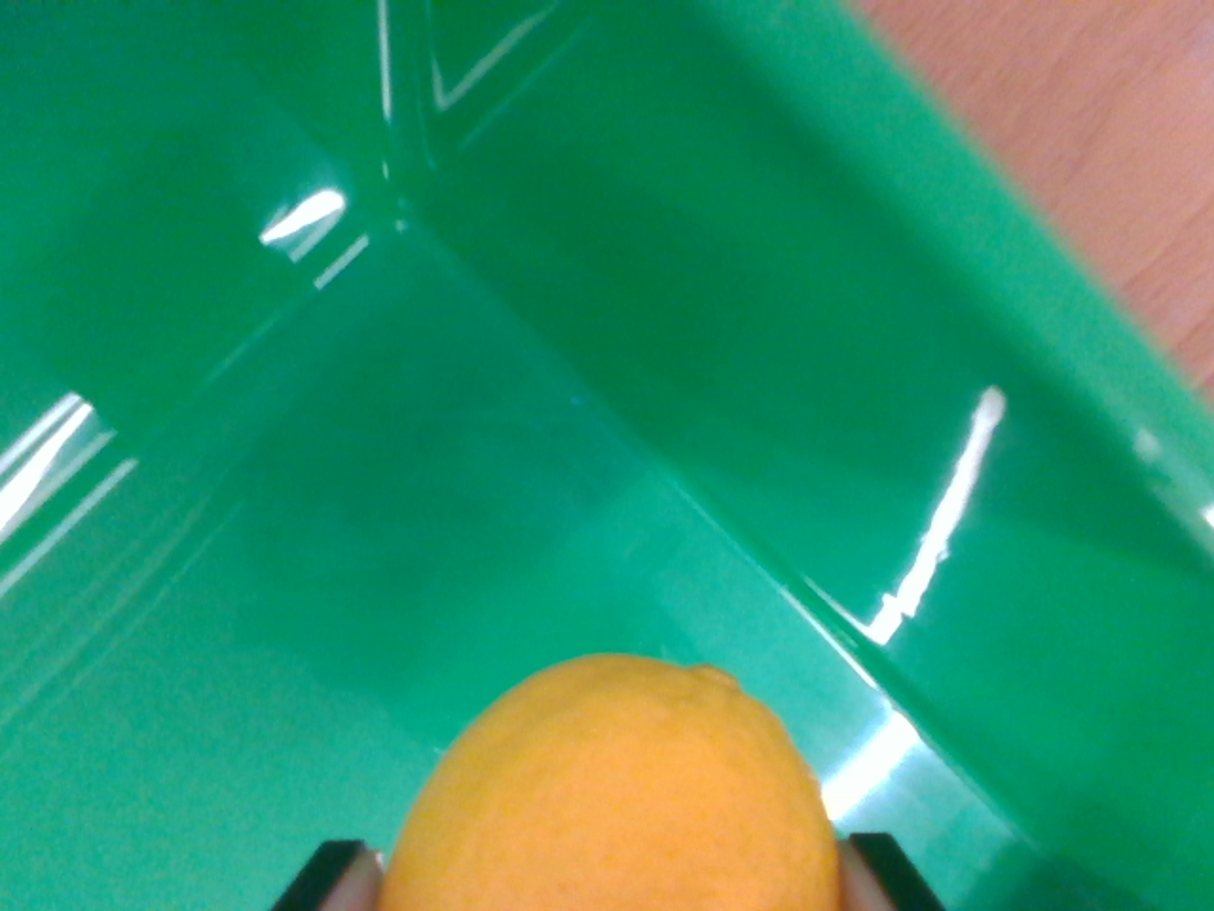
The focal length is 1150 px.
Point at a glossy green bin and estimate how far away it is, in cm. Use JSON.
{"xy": [461, 346], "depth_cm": 24.1}
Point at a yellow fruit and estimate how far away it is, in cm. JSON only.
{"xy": [626, 782], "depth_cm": 12.1}
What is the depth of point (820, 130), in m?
0.12
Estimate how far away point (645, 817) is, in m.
0.12
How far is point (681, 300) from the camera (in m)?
0.18
